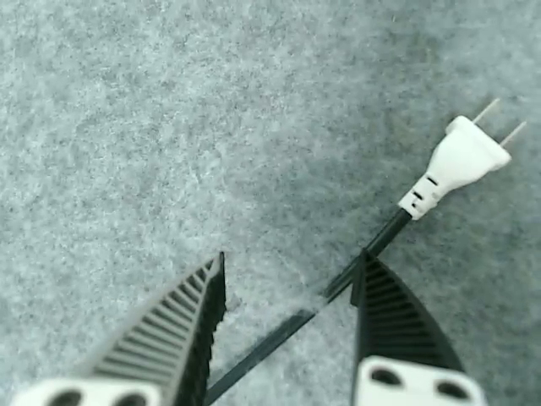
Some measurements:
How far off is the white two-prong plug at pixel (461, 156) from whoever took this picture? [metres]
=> 0.137 metres
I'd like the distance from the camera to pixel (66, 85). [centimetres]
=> 17.8 centimetres
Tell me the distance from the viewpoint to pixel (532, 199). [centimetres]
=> 14.4 centimetres
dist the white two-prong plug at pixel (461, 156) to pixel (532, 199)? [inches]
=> 1.4 inches
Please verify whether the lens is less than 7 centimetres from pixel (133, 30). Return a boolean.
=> False
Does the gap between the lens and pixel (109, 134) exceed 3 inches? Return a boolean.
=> True
